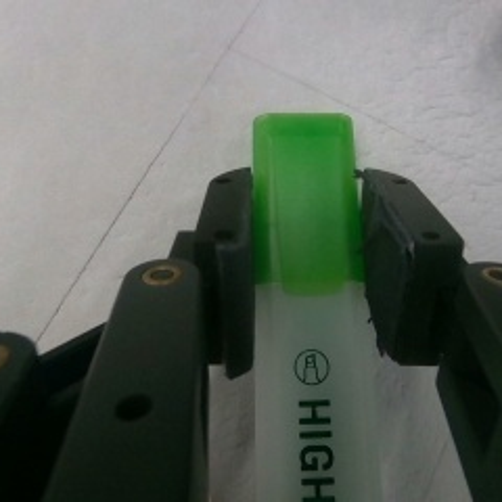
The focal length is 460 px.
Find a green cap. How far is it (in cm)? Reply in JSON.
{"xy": [308, 241], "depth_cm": 8.8}
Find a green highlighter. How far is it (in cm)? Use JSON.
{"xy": [316, 459], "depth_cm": 8.2}
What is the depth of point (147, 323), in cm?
6.3
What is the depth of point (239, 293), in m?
0.08
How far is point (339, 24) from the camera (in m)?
0.12
